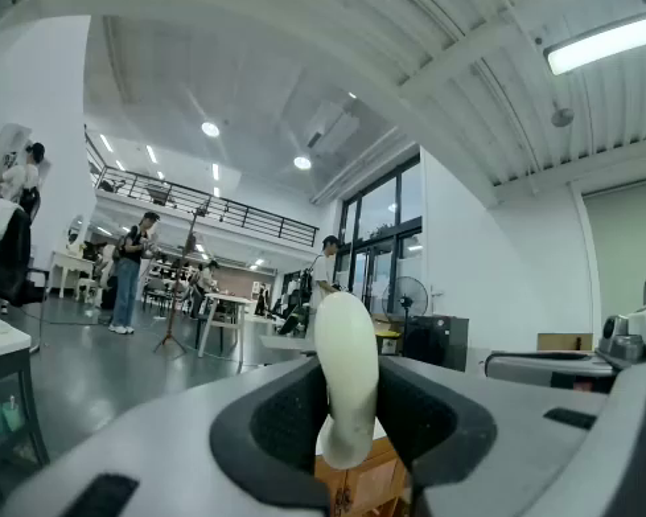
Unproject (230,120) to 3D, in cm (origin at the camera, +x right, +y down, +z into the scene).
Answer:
(-276.3, -394.0, 497.1)

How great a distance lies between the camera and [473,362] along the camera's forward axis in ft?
6.003

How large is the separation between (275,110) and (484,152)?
16.511 ft

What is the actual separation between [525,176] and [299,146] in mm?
5626

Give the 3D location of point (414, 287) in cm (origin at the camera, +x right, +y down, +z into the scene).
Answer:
(148.8, 48.2, 304.1)

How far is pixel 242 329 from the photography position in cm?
243.3

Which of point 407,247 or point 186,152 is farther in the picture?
point 186,152

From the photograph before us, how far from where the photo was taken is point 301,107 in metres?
4.411

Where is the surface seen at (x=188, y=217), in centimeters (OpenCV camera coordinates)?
(-392.1, -117.6, 529.9)

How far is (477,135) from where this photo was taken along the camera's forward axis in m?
1.517

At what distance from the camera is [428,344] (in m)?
1.912

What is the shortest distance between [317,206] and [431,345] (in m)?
6.744

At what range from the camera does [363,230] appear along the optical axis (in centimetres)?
549.5

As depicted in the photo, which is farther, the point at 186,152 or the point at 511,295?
the point at 186,152

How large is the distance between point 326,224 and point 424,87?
230.31 inches

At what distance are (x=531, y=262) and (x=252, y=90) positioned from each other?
6.475 m

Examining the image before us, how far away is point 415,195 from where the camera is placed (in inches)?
157.86

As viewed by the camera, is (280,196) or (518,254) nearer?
(518,254)

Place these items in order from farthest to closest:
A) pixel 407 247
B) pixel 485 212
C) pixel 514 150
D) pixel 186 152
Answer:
pixel 186 152 > pixel 407 247 > pixel 485 212 > pixel 514 150

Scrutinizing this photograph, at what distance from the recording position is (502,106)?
110.2 centimetres

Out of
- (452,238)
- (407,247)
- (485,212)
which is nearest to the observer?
(485,212)

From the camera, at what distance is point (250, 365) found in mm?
2173

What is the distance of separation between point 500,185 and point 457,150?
1.173 metres
